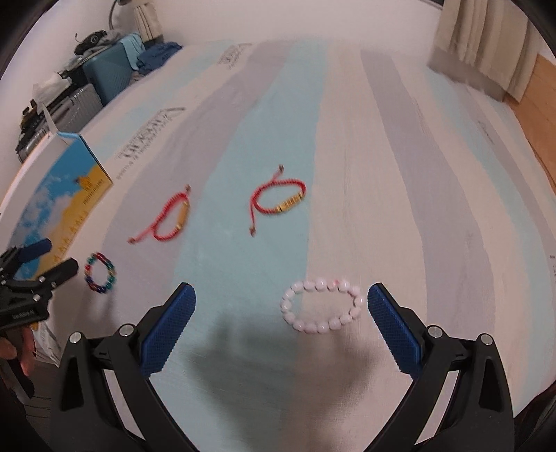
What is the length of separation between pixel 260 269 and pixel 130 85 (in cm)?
108.7

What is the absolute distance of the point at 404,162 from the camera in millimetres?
326

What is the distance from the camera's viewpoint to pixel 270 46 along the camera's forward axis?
0.673 meters

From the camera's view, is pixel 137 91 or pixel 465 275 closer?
pixel 465 275

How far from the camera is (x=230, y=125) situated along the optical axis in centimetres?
37.5

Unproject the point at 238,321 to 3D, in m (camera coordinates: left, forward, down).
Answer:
(0.045, 0.195, 0.094)

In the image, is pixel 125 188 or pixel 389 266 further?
pixel 125 188

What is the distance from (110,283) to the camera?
201 mm

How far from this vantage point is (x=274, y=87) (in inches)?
18.95

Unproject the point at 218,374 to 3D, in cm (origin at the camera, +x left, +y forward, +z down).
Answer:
(6.4, 16.6, 14.6)

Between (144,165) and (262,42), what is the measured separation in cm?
82.6

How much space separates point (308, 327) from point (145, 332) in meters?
0.157

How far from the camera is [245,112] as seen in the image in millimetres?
405

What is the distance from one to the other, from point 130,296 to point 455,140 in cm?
72.8

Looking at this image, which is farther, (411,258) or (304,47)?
(304,47)

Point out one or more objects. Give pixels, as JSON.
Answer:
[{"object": "pale pink bead bracelet", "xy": [321, 306]}]

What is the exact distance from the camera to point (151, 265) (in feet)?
0.720

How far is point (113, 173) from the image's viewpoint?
311mm
